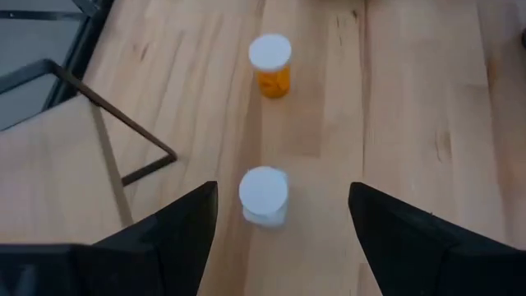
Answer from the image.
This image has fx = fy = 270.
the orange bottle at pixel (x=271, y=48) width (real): 4 centimeters.
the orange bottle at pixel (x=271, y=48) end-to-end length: 7 centimeters.
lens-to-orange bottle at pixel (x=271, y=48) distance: 27 centimeters.
